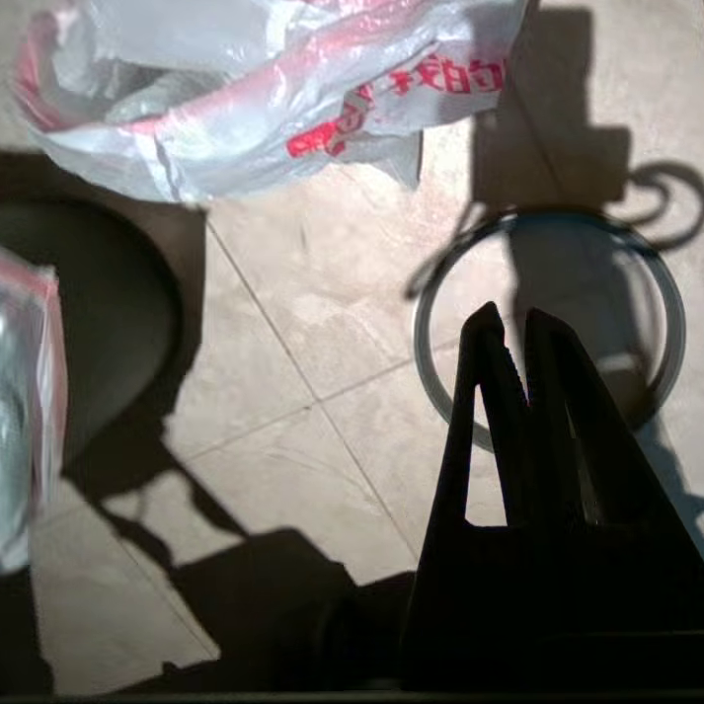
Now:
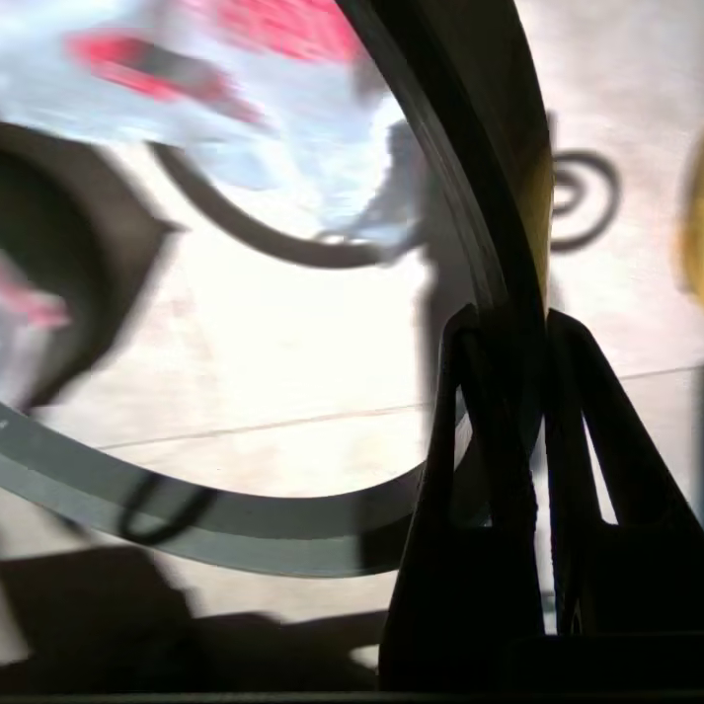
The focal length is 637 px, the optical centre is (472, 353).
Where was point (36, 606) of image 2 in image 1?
[211, 606]
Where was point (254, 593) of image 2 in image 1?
[398, 553]
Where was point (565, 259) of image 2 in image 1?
[594, 120]
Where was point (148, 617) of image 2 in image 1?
[312, 596]
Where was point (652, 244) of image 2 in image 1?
[685, 71]
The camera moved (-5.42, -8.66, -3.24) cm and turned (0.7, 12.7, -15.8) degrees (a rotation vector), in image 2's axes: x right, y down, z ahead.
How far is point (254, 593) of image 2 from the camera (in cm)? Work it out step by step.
In image 1: (398, 553)
Lens distortion: small
Corrected for the turn = (398, 553) rotated by (-0.7, -12.7, 15.8) degrees = (192, 524)
Shift in y = 524 - 593 = -69 px
Pixels from centre = 524 - 353 = 171 px
Depth = (focal length × move down - pixels from centre × move ahead) / shift = (637 × (-8.66) - 171 × (-3.24)) / (-69) = (-5516.42 - (-554.04)) / (-69) = -4962.38 / (-69) = 71.9 cm
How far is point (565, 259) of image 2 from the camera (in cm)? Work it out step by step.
In image 1: (594, 120)
Lens distortion: small
Corrected for the turn = (594, 120) rotated by (-0.7, -12.7, 15.8) degrees = (509, 157)
Shift in y = 157 - 259 = -102 px
Pixels from centre = 157 - 353 = -196 px
Depth = (focal length × move down - pixels from centre × move ahead) / shift = (637 × (-8.66) - (-196) × (-3.24)) / (-102) = (-5516.42 - 635.04) / (-102) = -6151.46 / (-102) = 60.3 cm
